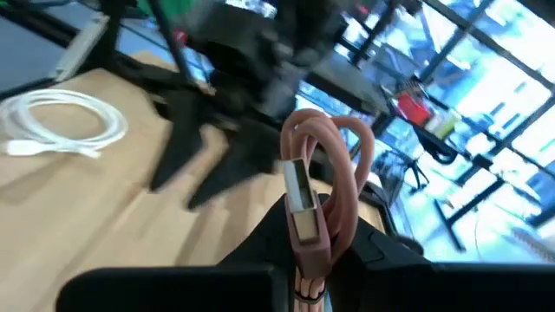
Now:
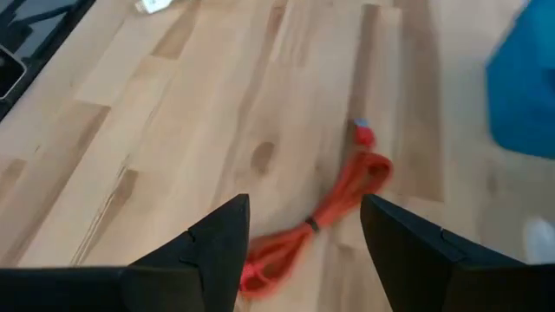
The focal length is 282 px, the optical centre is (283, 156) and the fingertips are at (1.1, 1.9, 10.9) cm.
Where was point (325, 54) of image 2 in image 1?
[161, 234]
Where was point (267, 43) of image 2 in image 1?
[116, 212]
